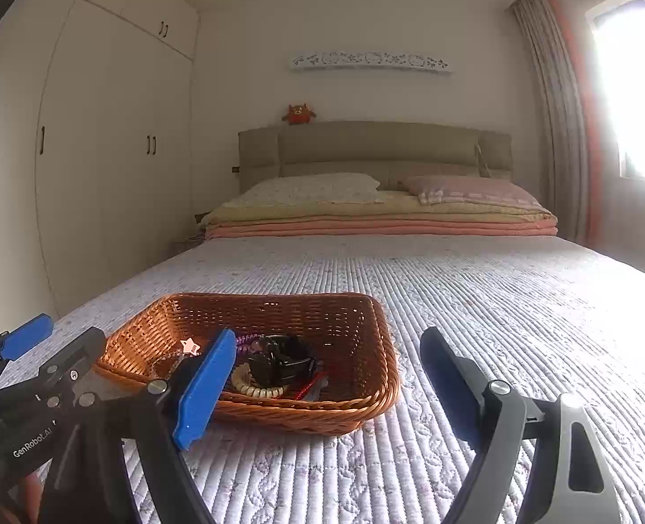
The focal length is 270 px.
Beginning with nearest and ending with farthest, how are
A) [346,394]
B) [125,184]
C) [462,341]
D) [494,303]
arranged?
[346,394] < [462,341] < [494,303] < [125,184]

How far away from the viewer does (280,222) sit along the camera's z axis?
1.15m

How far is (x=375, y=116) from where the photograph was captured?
1667 mm

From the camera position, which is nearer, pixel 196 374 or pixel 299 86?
pixel 196 374

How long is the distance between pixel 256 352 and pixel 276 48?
218.3cm

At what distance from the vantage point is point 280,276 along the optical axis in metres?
0.61

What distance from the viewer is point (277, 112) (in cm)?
172.5

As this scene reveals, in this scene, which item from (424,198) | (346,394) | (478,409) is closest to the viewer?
(478,409)

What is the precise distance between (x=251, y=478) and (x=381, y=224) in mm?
1047

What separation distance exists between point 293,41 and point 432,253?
189.0 cm

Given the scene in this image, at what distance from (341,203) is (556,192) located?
5.624 feet

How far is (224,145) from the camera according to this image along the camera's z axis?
5.978 feet

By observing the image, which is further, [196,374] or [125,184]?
[125,184]

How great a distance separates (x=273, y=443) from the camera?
0.19 m

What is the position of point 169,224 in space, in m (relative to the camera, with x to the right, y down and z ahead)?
(-1.080, -0.264, 1.713)

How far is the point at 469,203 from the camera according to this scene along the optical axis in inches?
42.08

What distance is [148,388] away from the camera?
6.8cm

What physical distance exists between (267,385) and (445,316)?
0.972ft

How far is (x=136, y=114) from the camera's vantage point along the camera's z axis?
122.3 centimetres

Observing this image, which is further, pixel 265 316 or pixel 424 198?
pixel 424 198

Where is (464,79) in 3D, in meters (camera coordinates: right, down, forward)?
(1.041, -1.353, 1.496)

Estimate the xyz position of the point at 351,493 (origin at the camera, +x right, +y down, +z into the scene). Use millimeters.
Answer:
(19, 162, 140)

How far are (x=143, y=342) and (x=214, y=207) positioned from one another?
187.1cm
